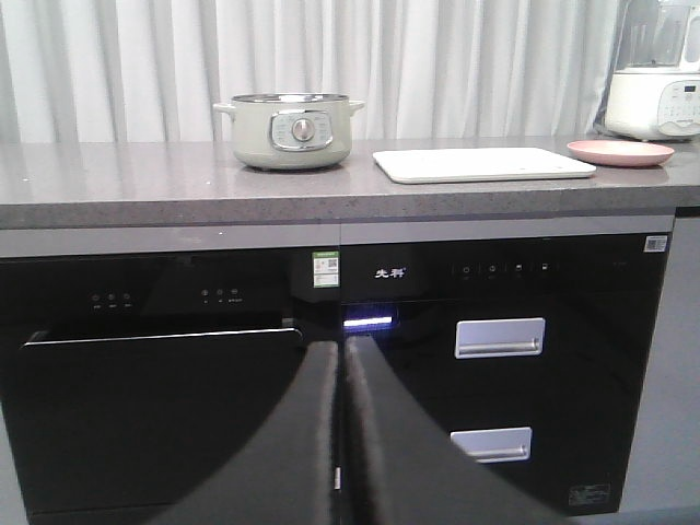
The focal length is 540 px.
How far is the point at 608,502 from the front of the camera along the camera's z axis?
115.7 centimetres

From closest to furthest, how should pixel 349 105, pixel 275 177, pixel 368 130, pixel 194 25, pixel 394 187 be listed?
1. pixel 394 187
2. pixel 275 177
3. pixel 349 105
4. pixel 194 25
5. pixel 368 130

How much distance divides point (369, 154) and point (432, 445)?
46.47 inches

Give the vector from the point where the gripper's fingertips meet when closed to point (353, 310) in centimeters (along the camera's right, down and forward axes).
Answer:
(3.1, 9.3, 83.5)

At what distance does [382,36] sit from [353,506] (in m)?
1.42

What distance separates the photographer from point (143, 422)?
3.195 feet

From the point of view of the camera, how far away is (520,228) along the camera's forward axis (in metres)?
0.93

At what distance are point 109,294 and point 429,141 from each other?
88.6 centimetres

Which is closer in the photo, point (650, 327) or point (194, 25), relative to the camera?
point (650, 327)

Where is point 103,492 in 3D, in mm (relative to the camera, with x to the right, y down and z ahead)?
(-432, 469, 1016)

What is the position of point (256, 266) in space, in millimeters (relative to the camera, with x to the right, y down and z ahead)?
(-135, 44, 913)

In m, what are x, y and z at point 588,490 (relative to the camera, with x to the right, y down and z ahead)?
(0.528, 0.522, 1.140)

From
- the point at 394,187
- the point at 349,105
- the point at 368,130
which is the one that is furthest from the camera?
the point at 368,130

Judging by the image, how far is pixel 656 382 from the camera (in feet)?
3.48

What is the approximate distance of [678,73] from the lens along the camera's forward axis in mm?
1304

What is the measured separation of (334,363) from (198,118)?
4.698 feet

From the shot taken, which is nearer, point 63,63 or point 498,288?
point 498,288

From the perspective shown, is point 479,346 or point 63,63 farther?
point 63,63

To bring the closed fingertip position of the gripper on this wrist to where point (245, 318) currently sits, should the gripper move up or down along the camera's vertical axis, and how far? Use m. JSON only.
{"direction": "down", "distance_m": 0.106}

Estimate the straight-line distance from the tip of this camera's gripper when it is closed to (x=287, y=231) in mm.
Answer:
782

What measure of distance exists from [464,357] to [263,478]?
0.99 m

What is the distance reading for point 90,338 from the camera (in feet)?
2.99

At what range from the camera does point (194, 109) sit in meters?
1.43

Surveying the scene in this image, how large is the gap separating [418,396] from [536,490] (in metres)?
0.35

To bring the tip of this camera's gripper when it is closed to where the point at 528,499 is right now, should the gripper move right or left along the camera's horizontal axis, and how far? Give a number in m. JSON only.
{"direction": "right", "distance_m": 0.022}

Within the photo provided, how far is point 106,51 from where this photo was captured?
4.601ft

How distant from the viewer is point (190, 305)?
3.026ft
